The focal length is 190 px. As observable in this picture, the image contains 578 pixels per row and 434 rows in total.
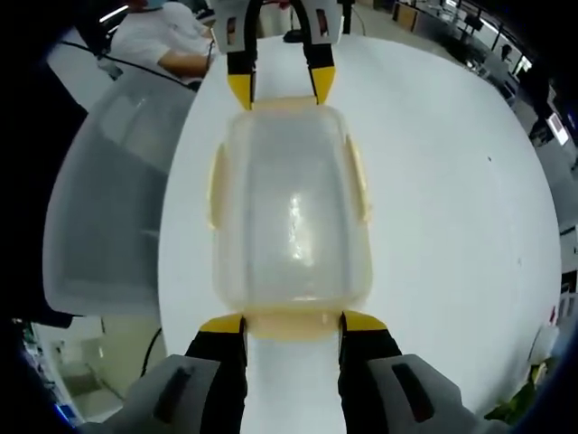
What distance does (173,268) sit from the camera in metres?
0.207

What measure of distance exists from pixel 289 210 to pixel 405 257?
13.9 centimetres

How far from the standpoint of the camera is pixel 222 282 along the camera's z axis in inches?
7.25

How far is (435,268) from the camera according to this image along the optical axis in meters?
0.178

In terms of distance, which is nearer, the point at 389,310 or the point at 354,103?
the point at 389,310

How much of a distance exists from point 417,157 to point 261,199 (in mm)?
221

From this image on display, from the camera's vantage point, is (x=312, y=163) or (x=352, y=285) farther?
(x=312, y=163)

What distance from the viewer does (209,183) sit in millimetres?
226

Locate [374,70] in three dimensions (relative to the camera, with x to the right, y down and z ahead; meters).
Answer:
(0.173, -0.320, 0.280)

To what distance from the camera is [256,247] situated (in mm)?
173

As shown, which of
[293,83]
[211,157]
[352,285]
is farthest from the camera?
[293,83]

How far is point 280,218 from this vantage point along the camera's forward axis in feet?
0.588

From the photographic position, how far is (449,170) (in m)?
0.209

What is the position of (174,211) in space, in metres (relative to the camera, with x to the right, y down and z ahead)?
(-0.161, -0.016, 0.228)

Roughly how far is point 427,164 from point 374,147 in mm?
86

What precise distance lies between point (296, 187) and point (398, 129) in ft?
0.638

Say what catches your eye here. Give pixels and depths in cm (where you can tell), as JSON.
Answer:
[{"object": "translucent storage bin", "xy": [108, 191]}, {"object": "table", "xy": [452, 208], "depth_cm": 19.5}, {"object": "white shirt", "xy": [166, 40]}]

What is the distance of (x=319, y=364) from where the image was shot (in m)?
0.164
